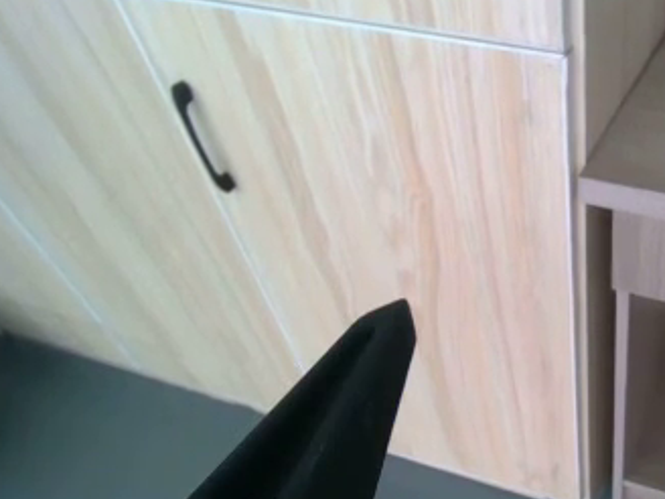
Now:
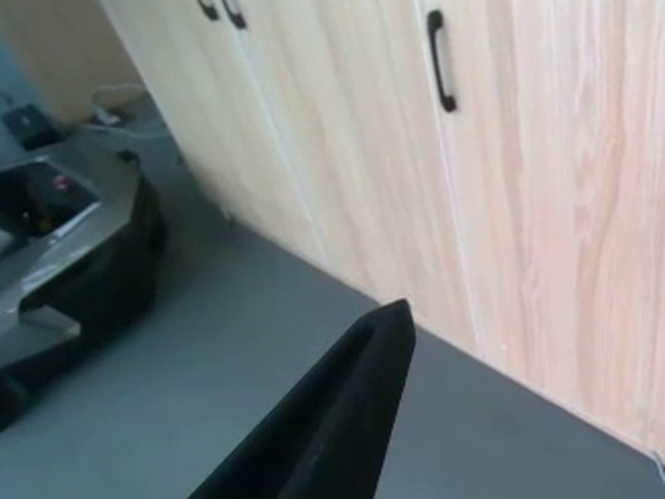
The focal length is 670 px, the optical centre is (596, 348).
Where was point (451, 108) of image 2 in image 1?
[229, 186]
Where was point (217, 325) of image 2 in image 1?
[11, 463]
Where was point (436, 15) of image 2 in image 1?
[182, 87]
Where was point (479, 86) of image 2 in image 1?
[254, 159]
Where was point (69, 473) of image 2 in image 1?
out of view
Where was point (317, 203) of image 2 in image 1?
[104, 305]
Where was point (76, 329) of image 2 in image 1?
out of view
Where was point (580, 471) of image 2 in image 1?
out of view
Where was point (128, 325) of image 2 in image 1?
out of view
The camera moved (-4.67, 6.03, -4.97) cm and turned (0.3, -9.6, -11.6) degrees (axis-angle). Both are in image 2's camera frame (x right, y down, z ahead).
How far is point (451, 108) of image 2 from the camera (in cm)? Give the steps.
Same point in image 1: (229, 186)
Lens distortion: small
With the camera's turn undone = (229, 186) rotated by (-0.3, 9.6, 11.6) degrees = (399, 146)
Parallax in x = 399 − 451 = -52 px
Pixels from centre = 399 − 596 = -197 px
Depth = (focal length × move right − pixels from centre × move ahead) / parallax = (670 × (-4.67) − (-197) × (-4.97)) / (-52) = (-3128.9 − 979.09) / (-52) = -4107.99 / (-52) = 79.0 cm
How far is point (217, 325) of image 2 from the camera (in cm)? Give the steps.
Same point in image 1: (11, 463)
Lens distortion: small
With the camera's turn undone = (11, 463) rotated by (-0.3, 9.6, 11.6) degrees = (175, 357)
Parallax in x = 175 − 217 = -42 px
Pixels from centre = 175 − 596 = -421 px
Depth = (focal length × move right − pixels from centre × move ahead) / parallax = (670 × (-4.67) − (-421) × (-4.97)) / (-42) = (-3128.9 − 2092.37) / (-42) = -5221.27 / (-42) = 124.3 cm
